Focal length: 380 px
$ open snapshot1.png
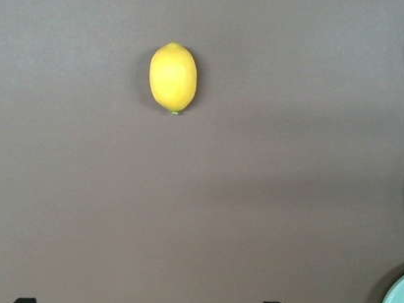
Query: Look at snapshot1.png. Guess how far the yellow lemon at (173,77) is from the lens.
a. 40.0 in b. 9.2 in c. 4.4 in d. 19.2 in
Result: d
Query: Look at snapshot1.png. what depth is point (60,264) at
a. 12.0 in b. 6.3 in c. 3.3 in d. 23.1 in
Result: d
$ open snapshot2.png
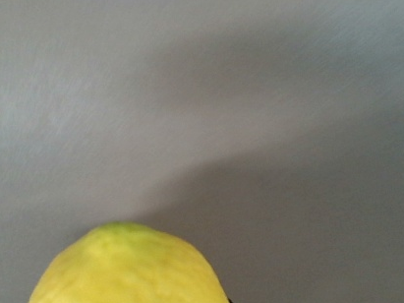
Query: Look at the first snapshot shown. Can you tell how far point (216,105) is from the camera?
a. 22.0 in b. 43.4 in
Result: a
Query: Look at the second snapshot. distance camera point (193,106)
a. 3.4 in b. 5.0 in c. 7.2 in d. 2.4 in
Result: c
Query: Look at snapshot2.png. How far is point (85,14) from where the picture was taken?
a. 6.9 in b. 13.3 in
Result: a
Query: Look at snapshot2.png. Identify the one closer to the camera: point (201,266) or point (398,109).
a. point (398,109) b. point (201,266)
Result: b
